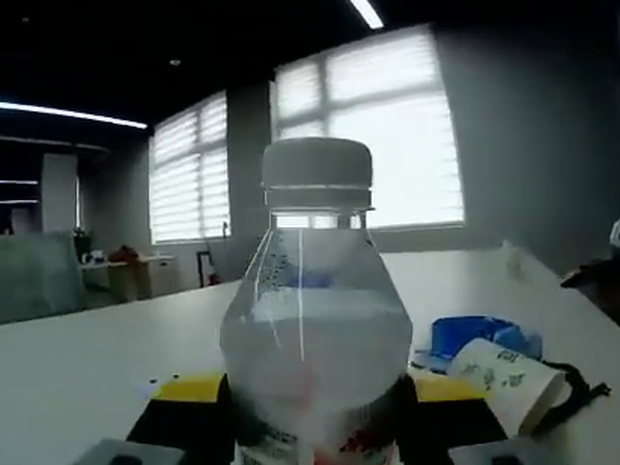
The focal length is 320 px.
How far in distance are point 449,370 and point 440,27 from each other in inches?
115.26

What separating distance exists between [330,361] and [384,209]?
2619mm

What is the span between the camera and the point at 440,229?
2349mm

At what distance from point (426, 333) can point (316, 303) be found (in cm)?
47.2

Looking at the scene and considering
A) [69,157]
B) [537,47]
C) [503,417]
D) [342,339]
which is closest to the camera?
[342,339]

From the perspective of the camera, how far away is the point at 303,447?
0.259 feet

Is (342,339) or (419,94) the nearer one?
(342,339)

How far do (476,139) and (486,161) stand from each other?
0.196 meters

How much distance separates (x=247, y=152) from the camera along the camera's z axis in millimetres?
3397

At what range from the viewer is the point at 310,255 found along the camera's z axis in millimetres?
87

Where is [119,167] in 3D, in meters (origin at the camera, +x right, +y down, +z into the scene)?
(-3.533, -1.168, 5.065)

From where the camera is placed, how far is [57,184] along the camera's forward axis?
456.5 cm

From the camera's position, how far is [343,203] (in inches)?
3.49

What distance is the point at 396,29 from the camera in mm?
2414

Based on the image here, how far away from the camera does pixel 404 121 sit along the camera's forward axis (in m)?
2.471

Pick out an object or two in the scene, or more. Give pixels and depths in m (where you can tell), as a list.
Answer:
- paper cup (510, 379): 0.170 m
- clear water bottle (315, 370)

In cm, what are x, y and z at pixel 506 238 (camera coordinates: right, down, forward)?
(146.5, 5.2, 206.5)

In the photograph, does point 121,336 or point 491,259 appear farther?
point 491,259
